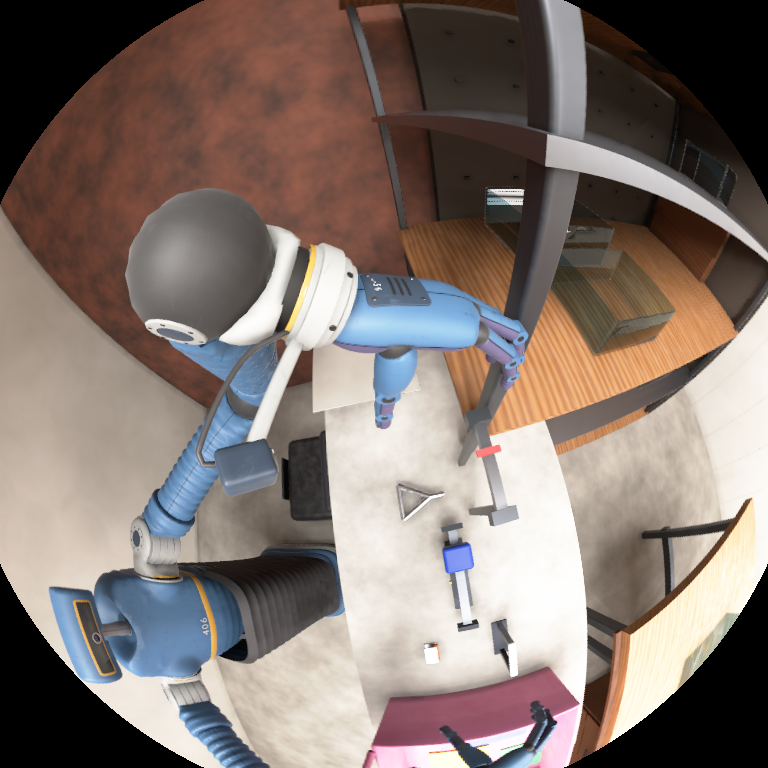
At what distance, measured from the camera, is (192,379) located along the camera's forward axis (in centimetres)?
156.7

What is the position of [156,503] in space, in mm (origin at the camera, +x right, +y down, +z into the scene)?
(-534, 281, 383)

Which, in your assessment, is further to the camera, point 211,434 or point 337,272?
point 211,434

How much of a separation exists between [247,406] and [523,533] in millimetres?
713

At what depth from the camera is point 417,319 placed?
0.143 m

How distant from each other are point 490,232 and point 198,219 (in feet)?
3.139

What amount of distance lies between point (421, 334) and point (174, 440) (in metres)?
2.178

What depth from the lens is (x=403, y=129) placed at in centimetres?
56.8

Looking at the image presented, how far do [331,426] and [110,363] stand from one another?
1688 millimetres

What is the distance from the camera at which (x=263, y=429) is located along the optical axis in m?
0.102

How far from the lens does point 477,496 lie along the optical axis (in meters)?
0.569

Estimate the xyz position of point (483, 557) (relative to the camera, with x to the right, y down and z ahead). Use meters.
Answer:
(0.242, 0.422, 0.489)

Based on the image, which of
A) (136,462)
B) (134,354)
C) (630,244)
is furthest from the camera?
(134,354)

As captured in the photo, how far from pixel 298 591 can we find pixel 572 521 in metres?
0.941

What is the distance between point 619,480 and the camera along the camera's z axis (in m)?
1.050

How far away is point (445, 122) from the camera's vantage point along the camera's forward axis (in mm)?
139

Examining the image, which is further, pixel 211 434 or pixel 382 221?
pixel 382 221

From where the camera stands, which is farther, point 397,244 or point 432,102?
point 397,244

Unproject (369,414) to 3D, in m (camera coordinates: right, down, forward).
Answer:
(-0.042, 0.089, 0.738)

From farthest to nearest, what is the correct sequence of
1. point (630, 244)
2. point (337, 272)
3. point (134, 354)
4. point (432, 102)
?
1. point (134, 354)
2. point (630, 244)
3. point (432, 102)
4. point (337, 272)

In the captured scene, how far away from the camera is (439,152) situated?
620mm

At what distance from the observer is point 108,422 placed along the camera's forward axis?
3.000 ft

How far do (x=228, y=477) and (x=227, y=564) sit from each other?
1.059 m
